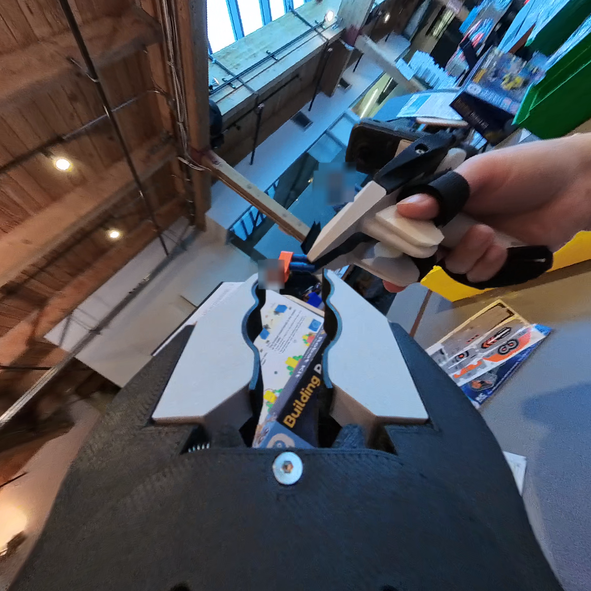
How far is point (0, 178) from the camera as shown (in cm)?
209.2

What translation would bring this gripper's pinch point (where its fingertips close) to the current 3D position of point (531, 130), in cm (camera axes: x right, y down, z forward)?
(57.9, -39.0, 45.4)

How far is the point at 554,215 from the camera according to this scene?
159mm

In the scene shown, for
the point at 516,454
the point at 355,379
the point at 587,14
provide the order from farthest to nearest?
the point at 587,14 → the point at 516,454 → the point at 355,379

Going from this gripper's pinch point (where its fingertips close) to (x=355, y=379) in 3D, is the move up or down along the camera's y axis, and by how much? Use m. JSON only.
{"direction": "down", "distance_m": 0.039}

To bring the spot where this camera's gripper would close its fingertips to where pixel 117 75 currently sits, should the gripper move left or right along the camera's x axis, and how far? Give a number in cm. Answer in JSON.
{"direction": "left", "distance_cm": 168.7}

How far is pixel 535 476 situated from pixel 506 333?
208 millimetres

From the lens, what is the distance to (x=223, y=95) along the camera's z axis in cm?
369.1

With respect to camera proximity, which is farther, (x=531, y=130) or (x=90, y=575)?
(x=531, y=130)

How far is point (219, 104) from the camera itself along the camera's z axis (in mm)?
3628

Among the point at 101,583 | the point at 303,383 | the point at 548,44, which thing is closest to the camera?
the point at 101,583

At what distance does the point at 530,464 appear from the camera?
28.0cm

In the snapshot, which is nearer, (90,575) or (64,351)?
(90,575)

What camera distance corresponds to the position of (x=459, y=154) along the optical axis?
0.181 m

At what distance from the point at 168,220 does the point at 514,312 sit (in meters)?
4.797

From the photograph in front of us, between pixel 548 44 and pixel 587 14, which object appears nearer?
pixel 587 14

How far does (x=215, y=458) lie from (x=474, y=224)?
0.194 metres

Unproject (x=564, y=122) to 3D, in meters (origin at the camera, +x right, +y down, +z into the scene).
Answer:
(0.617, -0.396, 0.568)

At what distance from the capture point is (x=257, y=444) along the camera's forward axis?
386 millimetres

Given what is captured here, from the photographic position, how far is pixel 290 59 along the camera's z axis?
4.394 m

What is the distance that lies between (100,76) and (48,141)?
747 mm

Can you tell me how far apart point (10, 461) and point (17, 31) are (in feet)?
21.735

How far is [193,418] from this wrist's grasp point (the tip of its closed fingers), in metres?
0.104

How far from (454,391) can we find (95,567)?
83 mm

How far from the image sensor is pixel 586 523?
0.729ft

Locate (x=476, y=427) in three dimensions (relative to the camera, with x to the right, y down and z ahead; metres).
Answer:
(0.044, 0.032, 0.061)

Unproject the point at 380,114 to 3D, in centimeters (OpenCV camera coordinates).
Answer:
(41.0, -86.9, 118.9)
